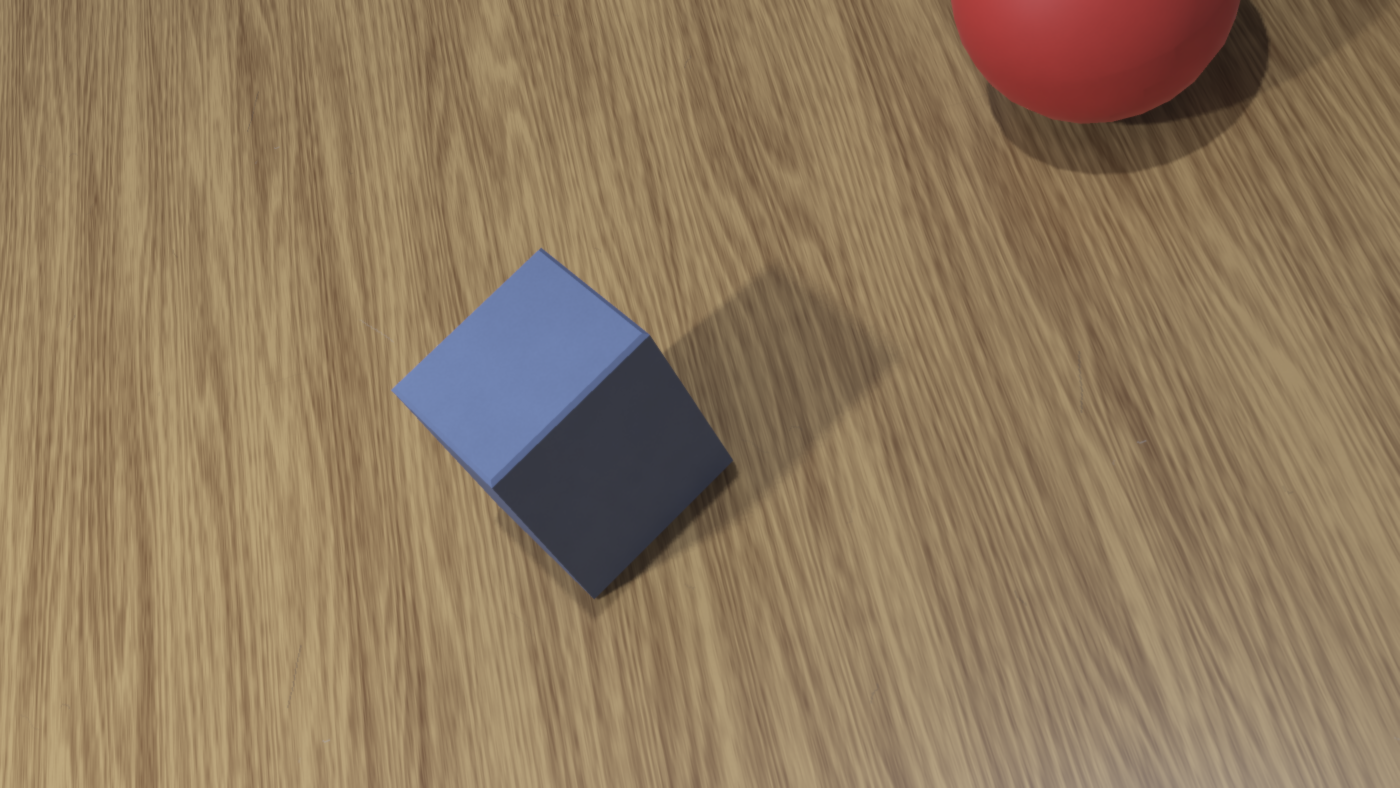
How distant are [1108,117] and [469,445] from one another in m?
0.209

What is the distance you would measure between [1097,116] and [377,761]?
0.281 m

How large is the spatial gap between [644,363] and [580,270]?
0.119m

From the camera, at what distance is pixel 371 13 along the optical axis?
68.0 centimetres

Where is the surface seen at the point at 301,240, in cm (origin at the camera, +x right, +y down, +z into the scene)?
(-14.4, -5.6, 62.6)

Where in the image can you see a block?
[567,420]

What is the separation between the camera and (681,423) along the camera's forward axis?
485 mm

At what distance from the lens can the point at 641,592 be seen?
19.66 inches

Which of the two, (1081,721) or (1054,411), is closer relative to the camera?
(1081,721)

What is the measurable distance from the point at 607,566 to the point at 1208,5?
9.09 inches

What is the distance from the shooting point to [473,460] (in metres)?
0.452

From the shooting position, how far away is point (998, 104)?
1.799 ft

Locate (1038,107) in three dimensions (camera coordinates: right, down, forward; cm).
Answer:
(9.9, -8.4, 50.7)

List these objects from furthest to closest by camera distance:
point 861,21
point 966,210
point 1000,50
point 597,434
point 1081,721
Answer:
point 861,21
point 966,210
point 1000,50
point 597,434
point 1081,721

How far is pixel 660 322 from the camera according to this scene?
549 mm

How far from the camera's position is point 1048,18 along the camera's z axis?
47.8cm

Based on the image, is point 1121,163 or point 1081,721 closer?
point 1081,721

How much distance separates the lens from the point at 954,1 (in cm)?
50.9
